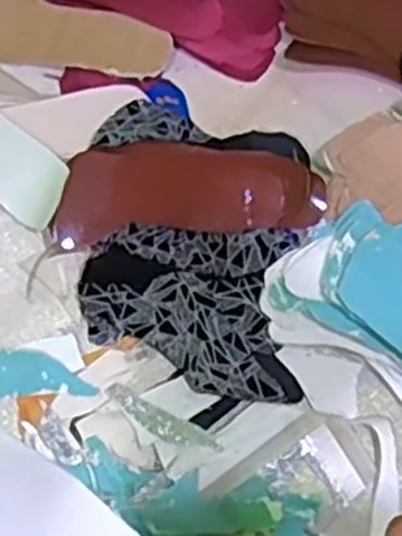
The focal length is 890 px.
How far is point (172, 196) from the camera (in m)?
0.657
